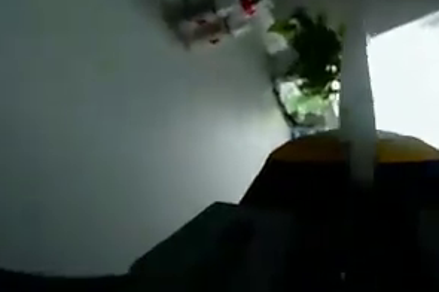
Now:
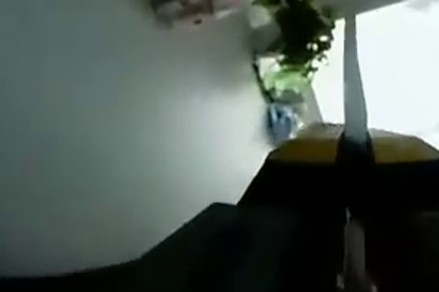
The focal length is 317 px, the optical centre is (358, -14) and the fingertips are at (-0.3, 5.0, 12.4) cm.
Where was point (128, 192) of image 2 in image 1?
[147, 203]
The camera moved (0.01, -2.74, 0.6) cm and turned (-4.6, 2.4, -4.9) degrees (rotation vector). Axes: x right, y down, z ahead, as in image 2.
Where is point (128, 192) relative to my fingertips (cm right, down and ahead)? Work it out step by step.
Match in image 1: (147, 203)
Lens distortion: too large to triangulate
Estimated depth: about 19.0 cm
Right of the camera: about -21.8 cm
Down from the camera: about 19.5 cm
From the fingertips = (right, down, depth) - fingertips = (-21.8, 19.5, 19.0) - (-0.3, 5.0, 12.4) = (-21.5, 14.5, 6.6) cm
Between the fingers? no
